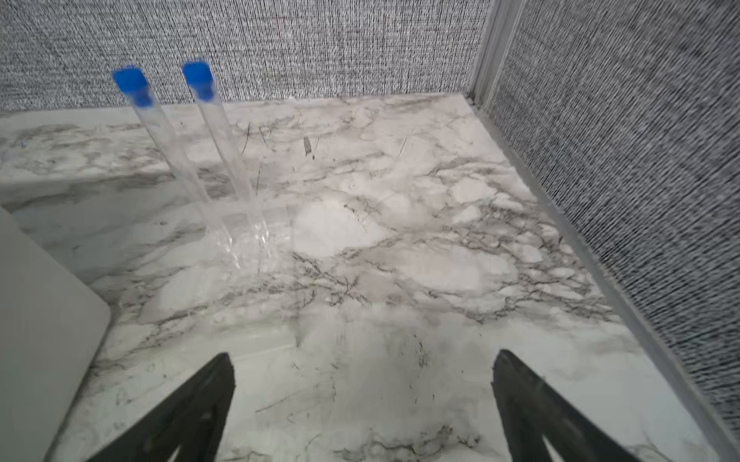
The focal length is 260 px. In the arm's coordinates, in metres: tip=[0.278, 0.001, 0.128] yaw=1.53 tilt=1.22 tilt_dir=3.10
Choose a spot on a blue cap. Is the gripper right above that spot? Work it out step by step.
Blue cap: pixel (199, 77)
Spot straight below the gripper: (357, 422)
Error right in the picture ≈ -0.099 m
Error up in the picture ≈ 0.148 m
Picture right, in the arm's axes = (cos(yaw), sin(yaw)) = (cos(1.53), sin(1.53)) = (0.041, 0.999)
Picture up, in the arm's axes = (-sin(yaw), cos(yaw)) = (-0.999, 0.041)
Move = error right × picture right + error up × picture up = -0.099 × (0.041, 0.999) + 0.148 × (-0.999, 0.041) = (-0.152, -0.093) m
Goal = tip + move = (0.278, 0.001) + (-0.152, -0.093) = (0.126, -0.092) m
Length of the move = √((-0.152)² + (-0.093)²) = 0.178 m
Lined up (within 0.02 m)? 0.178 ≥ 0.02, so no
